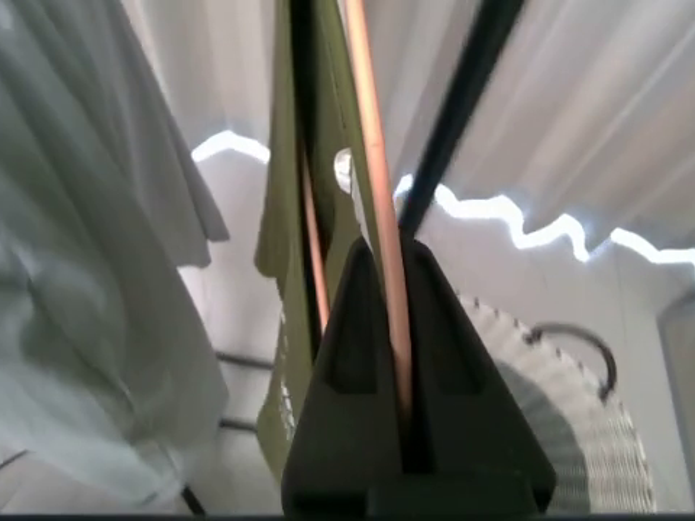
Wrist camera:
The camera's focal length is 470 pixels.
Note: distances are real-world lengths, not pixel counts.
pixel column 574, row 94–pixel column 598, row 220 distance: 52.6 cm
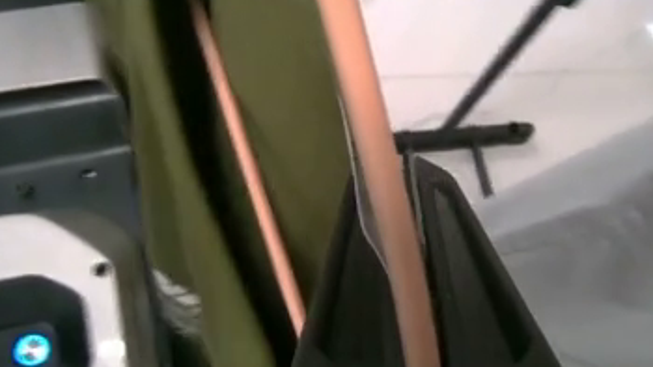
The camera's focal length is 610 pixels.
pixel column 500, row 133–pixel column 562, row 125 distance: 16.8 cm
